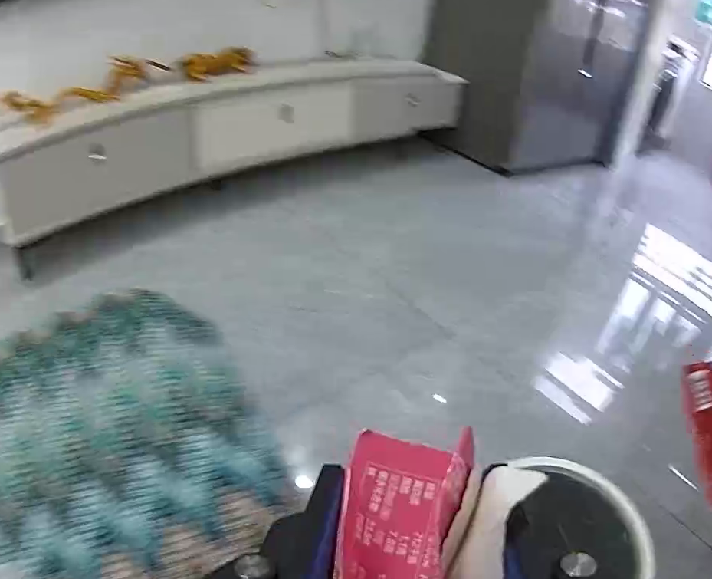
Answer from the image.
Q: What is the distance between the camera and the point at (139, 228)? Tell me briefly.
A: In camera coordinates, the point at (139, 228) has a depth of 1.41 meters.
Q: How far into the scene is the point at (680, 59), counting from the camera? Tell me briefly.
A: In this image, the depth of the point at (680, 59) is roughly 2.50 meters.
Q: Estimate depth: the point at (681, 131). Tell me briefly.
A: The point at (681, 131) lies at roughly 2.98 meters from the camera.
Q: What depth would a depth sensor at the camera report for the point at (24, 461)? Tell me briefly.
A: The z-distance from the camera to the point at (24, 461) is 0.25 meters.
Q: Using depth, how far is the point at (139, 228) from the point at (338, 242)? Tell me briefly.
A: The point at (139, 228) and the point at (338, 242) sit about 0.65 meters from each other.
